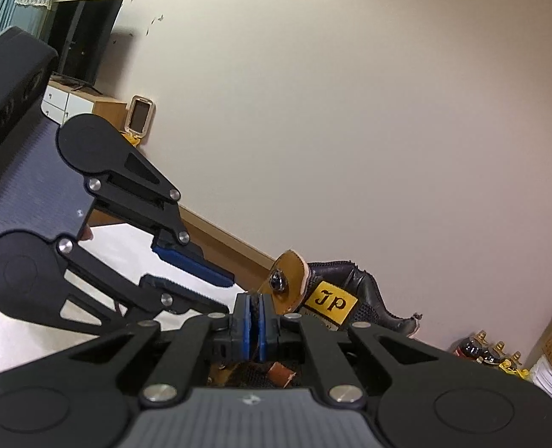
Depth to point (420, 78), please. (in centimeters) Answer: Looks like 140.2 cm.
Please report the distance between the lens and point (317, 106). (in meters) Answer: It's 1.669 m away.
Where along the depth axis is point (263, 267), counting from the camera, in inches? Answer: Depth: 78.3 in.
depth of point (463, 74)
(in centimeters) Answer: It's roughly 129.5 cm from the lens.
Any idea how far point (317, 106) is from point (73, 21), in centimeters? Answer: 269.9 cm or so.
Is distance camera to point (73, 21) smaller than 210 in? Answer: Yes
